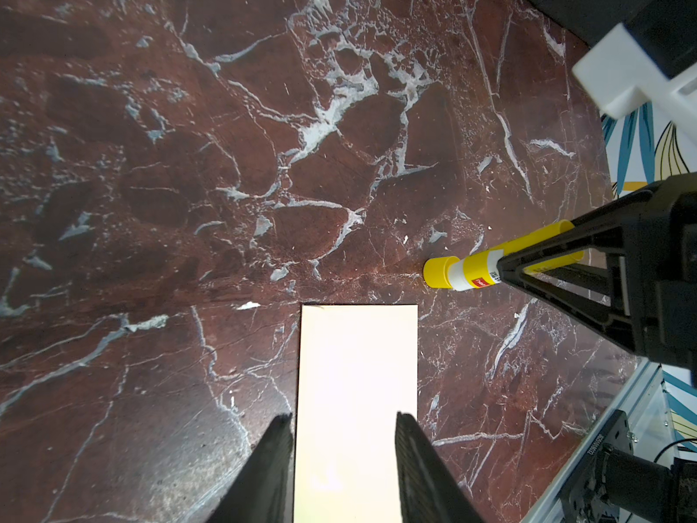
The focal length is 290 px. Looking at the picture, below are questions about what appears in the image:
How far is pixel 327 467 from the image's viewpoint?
0.204 m

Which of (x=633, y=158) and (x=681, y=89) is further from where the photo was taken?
(x=633, y=158)

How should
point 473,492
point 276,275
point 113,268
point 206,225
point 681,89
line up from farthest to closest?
point 473,492 → point 276,275 → point 206,225 → point 113,268 → point 681,89

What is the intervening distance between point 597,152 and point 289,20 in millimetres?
540

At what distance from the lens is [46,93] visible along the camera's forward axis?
140 millimetres

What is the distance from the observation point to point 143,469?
15.1cm

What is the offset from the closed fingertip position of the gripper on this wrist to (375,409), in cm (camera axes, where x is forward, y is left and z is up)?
(13.3, -2.3, -5.7)

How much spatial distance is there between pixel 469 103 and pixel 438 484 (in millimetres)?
345

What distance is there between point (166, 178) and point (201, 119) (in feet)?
0.136

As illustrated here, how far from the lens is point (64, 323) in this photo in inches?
5.44

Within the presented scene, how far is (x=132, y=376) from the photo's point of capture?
0.151m

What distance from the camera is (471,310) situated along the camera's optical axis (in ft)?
0.983

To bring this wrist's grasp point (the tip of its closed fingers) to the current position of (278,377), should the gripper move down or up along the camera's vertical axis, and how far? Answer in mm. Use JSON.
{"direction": "down", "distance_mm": 21}

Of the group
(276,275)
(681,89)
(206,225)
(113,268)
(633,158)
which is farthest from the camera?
(633,158)

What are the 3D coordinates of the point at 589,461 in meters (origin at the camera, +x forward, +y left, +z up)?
(0.390, -0.314, -0.245)

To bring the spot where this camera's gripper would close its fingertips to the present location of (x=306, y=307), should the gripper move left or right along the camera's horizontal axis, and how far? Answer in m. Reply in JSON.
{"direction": "left", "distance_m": 0.027}

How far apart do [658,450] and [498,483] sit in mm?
484

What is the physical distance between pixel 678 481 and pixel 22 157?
630 mm

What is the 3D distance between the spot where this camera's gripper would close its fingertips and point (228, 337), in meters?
0.108

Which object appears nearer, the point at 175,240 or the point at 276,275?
the point at 175,240

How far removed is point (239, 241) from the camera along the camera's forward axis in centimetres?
18.4

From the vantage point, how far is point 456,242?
293 millimetres

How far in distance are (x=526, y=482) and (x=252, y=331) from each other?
1.152 ft

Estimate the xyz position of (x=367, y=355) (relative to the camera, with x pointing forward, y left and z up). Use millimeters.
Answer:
(228, -15, -68)

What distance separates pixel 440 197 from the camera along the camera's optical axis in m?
0.286

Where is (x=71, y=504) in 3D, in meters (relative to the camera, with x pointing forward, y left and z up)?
(0.136, 0.132, -0.108)

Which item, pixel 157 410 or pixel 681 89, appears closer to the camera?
pixel 681 89
